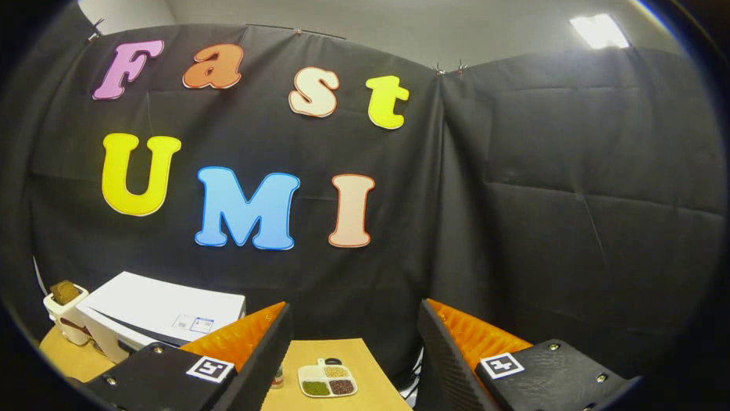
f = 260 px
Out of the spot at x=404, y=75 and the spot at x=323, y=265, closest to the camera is the spot at x=323, y=265.
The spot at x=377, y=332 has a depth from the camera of 902 millimeters.
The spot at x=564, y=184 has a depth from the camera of 555 millimeters.
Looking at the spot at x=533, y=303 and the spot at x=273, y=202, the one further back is the spot at x=273, y=202.
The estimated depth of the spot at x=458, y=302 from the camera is 749 millimeters.
